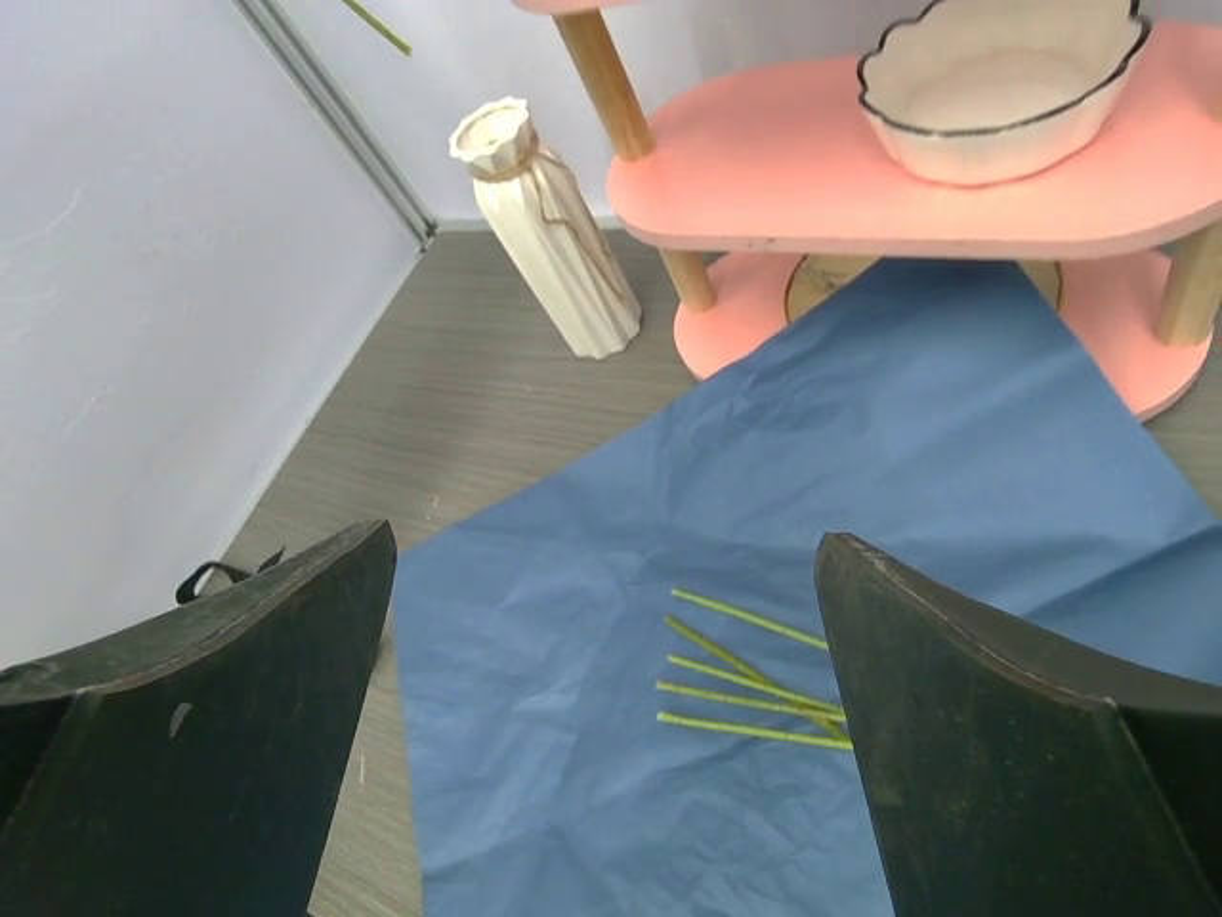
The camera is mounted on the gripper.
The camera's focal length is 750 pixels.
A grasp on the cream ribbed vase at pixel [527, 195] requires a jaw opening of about 7.7 cm.
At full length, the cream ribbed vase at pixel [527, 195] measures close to 24.6 cm.
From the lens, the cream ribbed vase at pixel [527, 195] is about 58.3 cm away.
